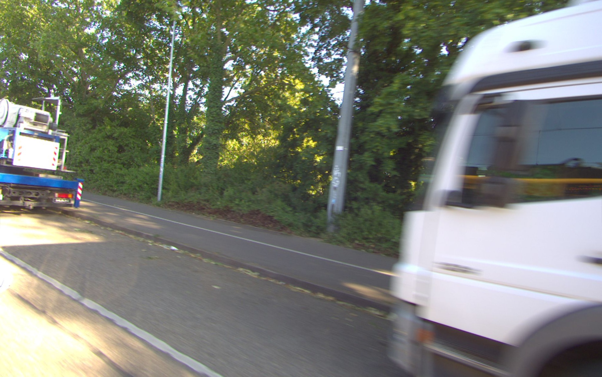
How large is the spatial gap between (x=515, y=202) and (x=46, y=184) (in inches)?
423

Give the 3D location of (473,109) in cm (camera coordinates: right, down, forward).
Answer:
(122, -60, 220)

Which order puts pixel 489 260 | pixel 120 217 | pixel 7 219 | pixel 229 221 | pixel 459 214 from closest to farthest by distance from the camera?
pixel 489 260 < pixel 459 214 < pixel 7 219 < pixel 120 217 < pixel 229 221

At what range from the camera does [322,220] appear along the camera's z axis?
9902mm

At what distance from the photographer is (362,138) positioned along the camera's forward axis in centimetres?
992

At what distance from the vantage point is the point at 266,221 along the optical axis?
10501 mm

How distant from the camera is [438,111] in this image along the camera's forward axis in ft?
8.14

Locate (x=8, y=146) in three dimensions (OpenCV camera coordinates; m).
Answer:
(-7.52, -1.24, 7.92)

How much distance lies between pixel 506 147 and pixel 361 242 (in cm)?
704

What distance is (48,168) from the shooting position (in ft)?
28.0

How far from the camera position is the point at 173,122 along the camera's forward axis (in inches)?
719

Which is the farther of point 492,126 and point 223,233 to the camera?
point 223,233

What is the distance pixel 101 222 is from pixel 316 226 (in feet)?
20.6

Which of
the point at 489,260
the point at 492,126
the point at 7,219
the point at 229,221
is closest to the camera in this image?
the point at 489,260

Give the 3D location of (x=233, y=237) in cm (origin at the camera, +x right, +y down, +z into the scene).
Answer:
(-188, 106, 839)

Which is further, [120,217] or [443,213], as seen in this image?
[120,217]

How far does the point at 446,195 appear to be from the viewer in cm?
220

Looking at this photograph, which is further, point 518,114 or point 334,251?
point 334,251

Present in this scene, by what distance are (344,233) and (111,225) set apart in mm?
6480

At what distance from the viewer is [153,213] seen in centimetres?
1133

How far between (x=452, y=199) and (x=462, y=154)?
32 centimetres

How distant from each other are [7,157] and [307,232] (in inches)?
329

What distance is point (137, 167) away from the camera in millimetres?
16596
